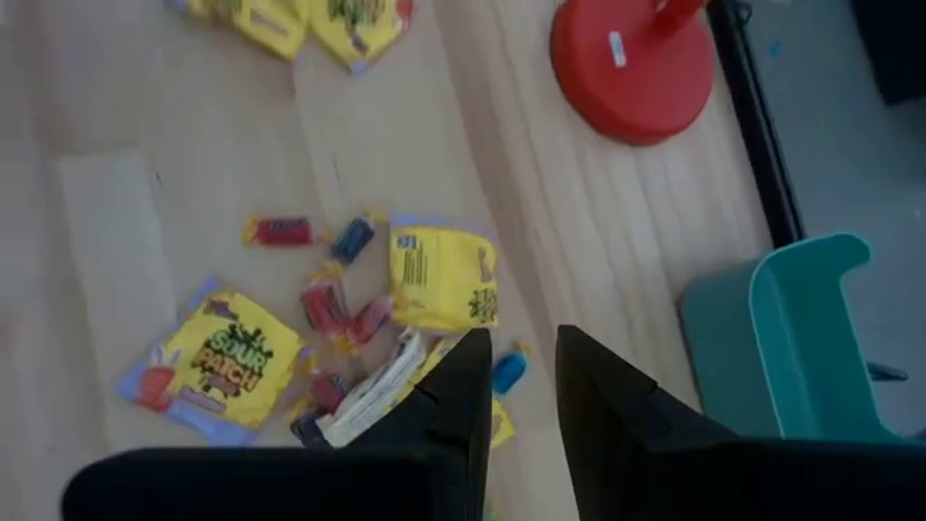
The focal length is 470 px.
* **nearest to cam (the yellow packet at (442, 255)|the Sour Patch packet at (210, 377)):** Sour Patch packet
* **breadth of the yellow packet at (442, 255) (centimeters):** 7
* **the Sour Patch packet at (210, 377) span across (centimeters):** 7
